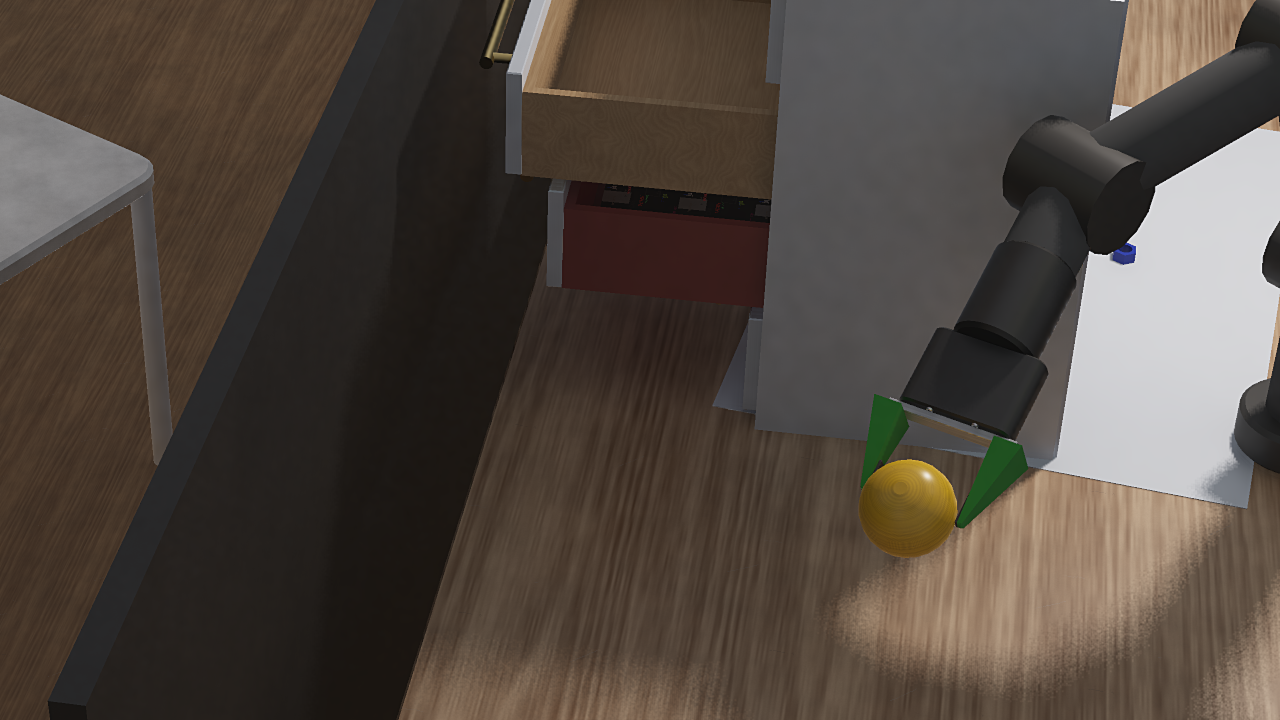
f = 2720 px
What depth would a depth sensor at the camera report for the nut at (1125, 254)? Round it.
8 ft
how far is it the nut at (1125, 254) to the spot at (1267, 131)
Round it.
1 ft
Estimate depth: the spot at (1267, 131). Round it.
8 ft
Estimate how far the spot at (191, 188) lies from the spot at (922, 446) in the physical scene. Round it.
7 ft
I want to know how far the spot at (544, 224) is from the spot at (319, 710). Round it.
3 ft
Please report the distance between the lens and the spot at (319, 710). Round it.
6 ft
From the camera's point of view, which is nearer: the spot at (544, 224) or the spot at (922, 446)?
the spot at (922, 446)
Give me the range from the camera to the spot at (989, 264). Round it.
6 ft
